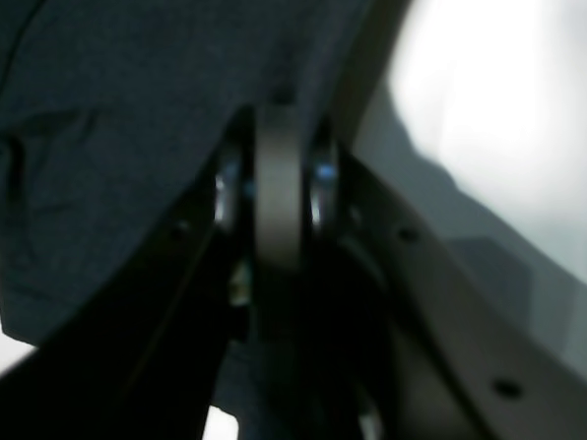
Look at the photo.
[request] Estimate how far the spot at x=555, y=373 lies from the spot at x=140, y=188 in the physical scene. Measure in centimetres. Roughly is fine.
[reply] 13 centimetres
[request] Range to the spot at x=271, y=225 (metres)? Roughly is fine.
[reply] 0.10 metres
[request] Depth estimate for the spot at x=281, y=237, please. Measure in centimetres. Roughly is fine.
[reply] 10 centimetres
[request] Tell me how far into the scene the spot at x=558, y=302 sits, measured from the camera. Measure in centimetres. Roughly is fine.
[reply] 10 centimetres
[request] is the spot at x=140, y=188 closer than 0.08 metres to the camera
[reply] no
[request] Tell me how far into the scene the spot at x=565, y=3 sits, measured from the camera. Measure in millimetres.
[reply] 86 millimetres
